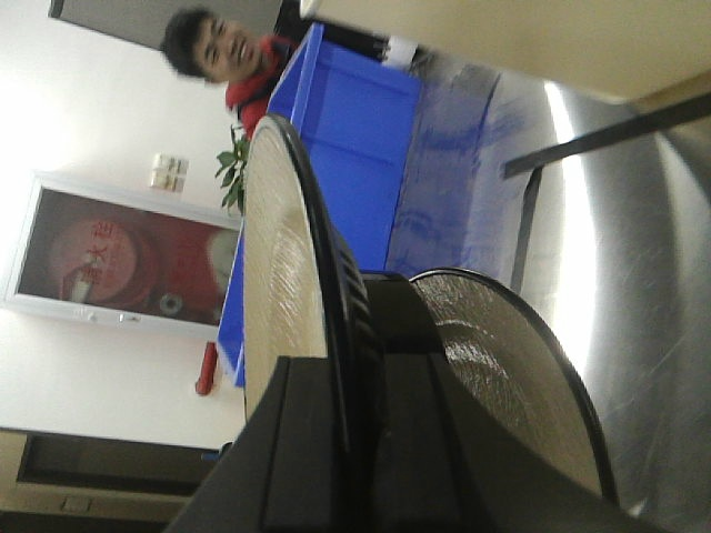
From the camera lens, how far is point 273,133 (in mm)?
168

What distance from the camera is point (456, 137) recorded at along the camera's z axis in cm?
65.9

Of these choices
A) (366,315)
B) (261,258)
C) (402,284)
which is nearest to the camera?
(366,315)

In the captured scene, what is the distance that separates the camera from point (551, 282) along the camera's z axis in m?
0.42

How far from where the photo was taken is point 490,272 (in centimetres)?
51.9

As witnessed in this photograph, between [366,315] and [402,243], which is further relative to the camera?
[402,243]

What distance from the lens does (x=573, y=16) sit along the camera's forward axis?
0.30 metres

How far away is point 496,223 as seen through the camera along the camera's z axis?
0.53m

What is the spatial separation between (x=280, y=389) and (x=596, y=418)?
159 millimetres

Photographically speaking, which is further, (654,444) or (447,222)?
(447,222)

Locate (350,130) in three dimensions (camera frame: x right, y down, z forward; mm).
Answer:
(-11, -169, 763)

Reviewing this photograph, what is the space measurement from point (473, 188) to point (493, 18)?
29.5cm

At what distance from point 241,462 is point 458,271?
0.661ft

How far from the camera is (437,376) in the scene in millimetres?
96

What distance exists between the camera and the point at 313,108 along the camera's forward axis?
734mm

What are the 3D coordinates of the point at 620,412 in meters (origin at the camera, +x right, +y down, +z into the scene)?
(0.158, 0.098, 0.334)

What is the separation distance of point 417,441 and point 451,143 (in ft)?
2.03

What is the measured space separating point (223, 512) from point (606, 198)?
0.38m

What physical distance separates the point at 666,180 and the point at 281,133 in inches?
11.39

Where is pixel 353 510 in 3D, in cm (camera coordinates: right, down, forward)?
(-0.1, 3.7, 7.8)

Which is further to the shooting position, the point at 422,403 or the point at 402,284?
the point at 402,284

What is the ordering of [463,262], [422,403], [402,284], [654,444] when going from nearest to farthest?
[422,403]
[402,284]
[654,444]
[463,262]

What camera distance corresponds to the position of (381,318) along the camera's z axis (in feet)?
0.40
